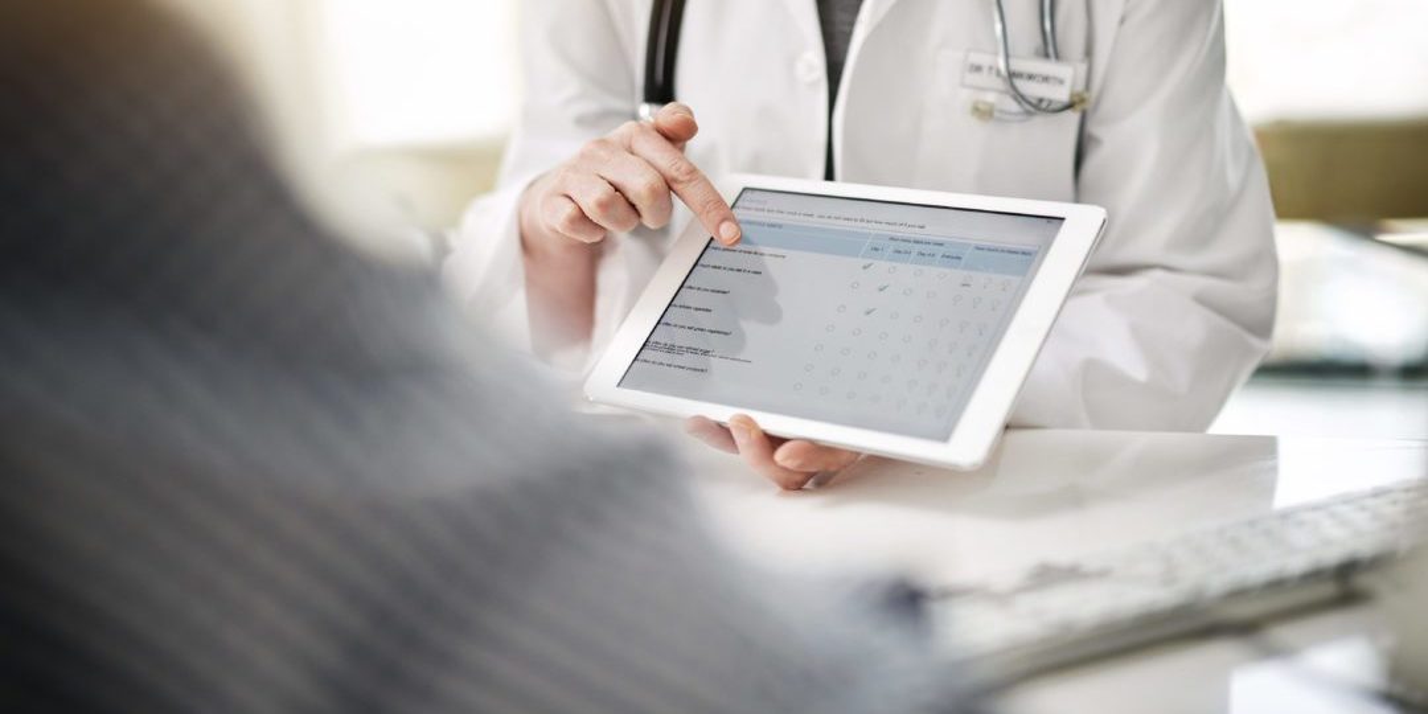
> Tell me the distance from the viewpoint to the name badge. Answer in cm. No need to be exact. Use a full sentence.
The image puts the name badge at a depth of 112 cm.
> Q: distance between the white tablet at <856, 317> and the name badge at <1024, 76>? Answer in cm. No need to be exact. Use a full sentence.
The direct distance between the white tablet at <856, 317> and the name badge at <1024, 76> works out to 32 cm.
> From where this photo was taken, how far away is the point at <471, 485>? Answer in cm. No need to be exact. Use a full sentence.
From the viewpoint of this photo, the point at <471, 485> is 52 cm away.
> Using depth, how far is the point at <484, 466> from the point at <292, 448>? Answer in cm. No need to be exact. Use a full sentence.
The vector from the point at <484, 466> to the point at <292, 448> has a length of 6 cm.
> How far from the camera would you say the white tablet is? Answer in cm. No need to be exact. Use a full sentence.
The camera depth at the white tablet is 88 cm.
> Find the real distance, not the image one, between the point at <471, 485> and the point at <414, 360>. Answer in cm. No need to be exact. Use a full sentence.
The estimated distance from the point at <414, 360> to the point at <471, 485> is 4 cm.
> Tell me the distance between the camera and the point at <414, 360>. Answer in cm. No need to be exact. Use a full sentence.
The depth of the point at <414, 360> is 52 cm.
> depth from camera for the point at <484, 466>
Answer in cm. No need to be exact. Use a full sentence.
The image puts the point at <484, 466> at a depth of 52 cm.
